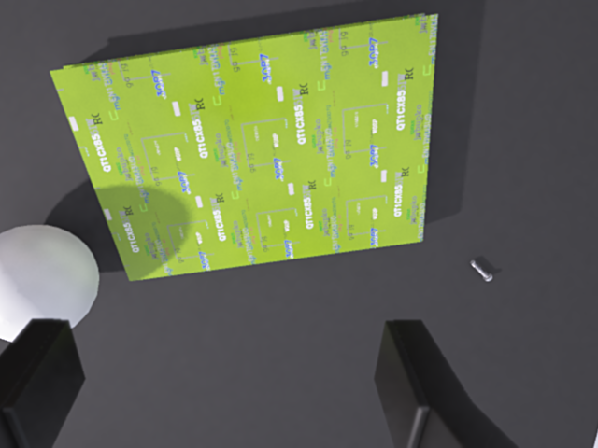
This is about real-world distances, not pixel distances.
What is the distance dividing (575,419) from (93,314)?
17.42 inches

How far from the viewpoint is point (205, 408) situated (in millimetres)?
339

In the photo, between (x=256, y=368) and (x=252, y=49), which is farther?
(x=256, y=368)

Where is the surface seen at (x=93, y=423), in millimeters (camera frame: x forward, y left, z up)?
(334, 178, -173)

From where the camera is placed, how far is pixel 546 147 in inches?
10.01

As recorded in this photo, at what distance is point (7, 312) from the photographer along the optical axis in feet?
0.623

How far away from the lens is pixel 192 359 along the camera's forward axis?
1.016ft

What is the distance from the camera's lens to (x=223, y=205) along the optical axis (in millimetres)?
230

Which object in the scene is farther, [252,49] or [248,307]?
[248,307]

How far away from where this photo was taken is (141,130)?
0.666 feet

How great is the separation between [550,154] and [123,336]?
0.314m

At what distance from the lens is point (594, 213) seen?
282 millimetres

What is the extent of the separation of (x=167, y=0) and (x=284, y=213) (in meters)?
0.125

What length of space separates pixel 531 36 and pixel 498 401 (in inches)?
12.07

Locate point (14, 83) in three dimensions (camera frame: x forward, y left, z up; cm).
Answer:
(20.0, 15.0, 7.4)

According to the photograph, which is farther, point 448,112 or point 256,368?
point 256,368

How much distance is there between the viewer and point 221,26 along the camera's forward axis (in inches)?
7.86
